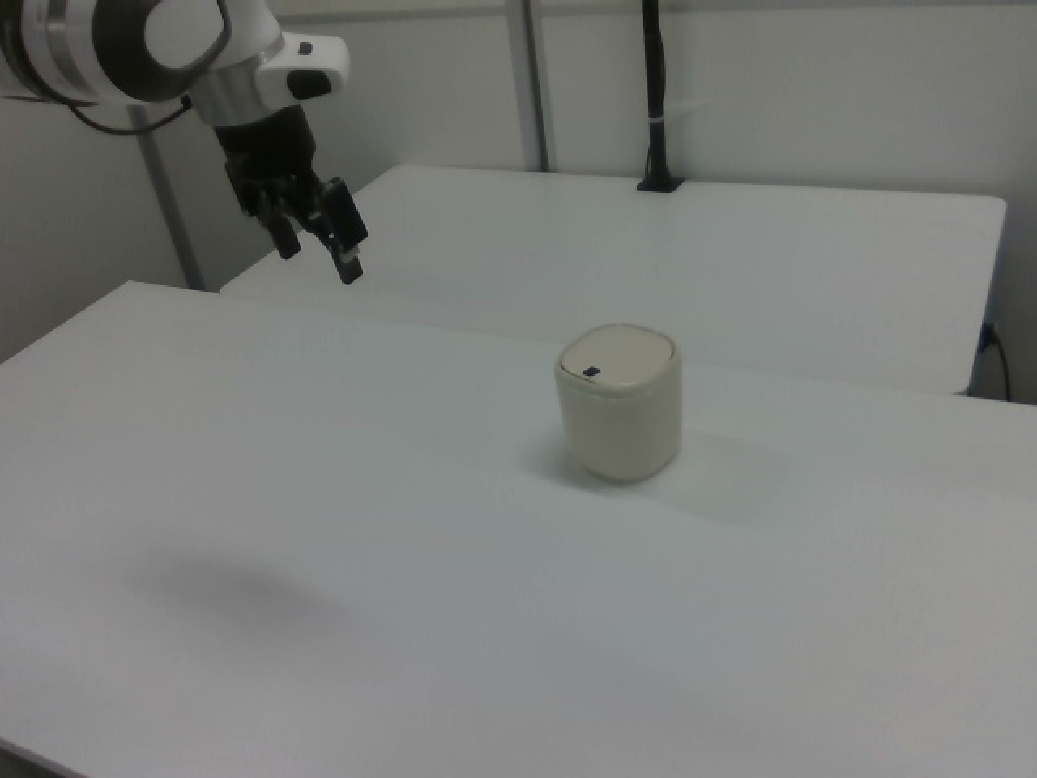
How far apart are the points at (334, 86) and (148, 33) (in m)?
0.161
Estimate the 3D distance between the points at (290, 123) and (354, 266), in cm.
13.7
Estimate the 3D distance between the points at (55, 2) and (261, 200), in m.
0.249
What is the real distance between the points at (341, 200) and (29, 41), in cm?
25.5
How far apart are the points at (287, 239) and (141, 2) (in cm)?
31.3
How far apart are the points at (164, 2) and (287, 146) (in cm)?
17.1
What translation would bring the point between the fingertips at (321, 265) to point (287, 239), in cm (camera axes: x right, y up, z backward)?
-3.5, 2.7, -1.4
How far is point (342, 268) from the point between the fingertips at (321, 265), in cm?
5.3
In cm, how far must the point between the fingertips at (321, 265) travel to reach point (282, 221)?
5.7
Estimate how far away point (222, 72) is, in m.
0.752
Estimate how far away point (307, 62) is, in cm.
77.0
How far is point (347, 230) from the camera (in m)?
0.860
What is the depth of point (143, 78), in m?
0.670
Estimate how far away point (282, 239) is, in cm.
93.7
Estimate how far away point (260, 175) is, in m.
0.820
